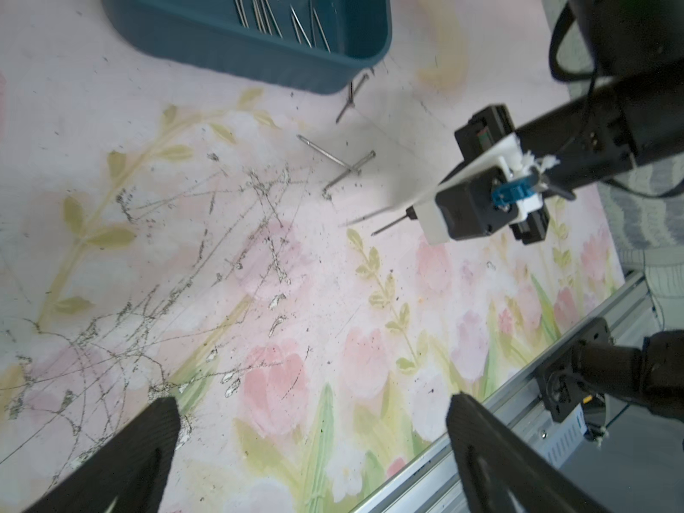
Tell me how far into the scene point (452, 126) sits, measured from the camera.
Approx. 40.3 centimetres.

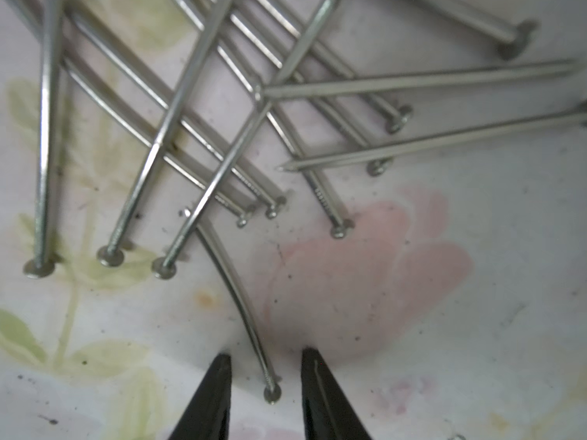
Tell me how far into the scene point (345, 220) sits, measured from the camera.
Approx. 7.5 centimetres.

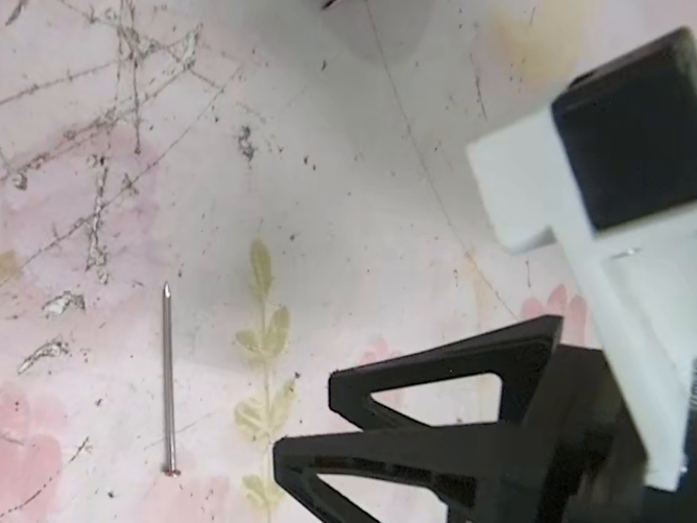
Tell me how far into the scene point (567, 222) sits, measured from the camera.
Approx. 18.2 centimetres.

